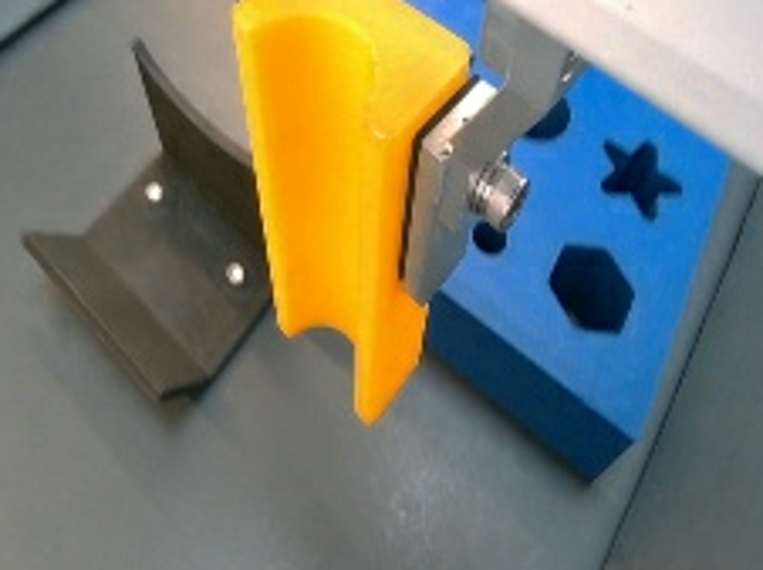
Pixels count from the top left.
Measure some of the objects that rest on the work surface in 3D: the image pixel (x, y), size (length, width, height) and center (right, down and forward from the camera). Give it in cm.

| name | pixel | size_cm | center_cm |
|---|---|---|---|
| black plastic bracket | [173, 274] | [11.8, 10.3, 5.6] | [-12.7, -1.6, 29.6] |

